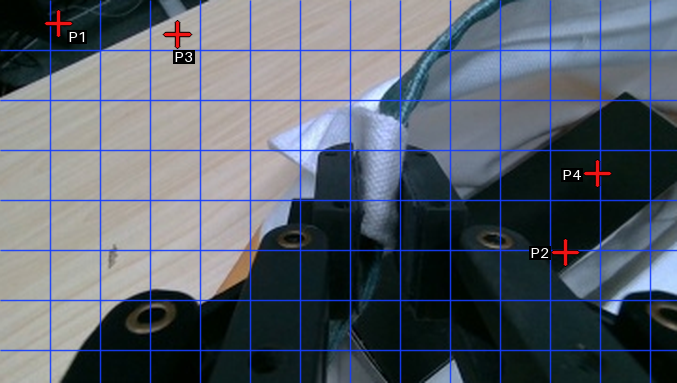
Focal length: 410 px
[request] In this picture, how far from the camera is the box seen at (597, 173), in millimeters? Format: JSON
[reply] {"answer_mm": 188}
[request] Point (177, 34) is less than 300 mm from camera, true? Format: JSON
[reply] {"answer": false}
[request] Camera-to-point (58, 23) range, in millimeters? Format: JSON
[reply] {"answer_mm": 1522}
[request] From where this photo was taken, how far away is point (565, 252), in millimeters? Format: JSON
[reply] {"answer_mm": 170}
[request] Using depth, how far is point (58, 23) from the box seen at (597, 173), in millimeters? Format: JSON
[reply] {"answer_mm": 1882}
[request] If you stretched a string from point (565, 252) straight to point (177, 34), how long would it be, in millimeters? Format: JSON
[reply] {"answer_mm": 368}
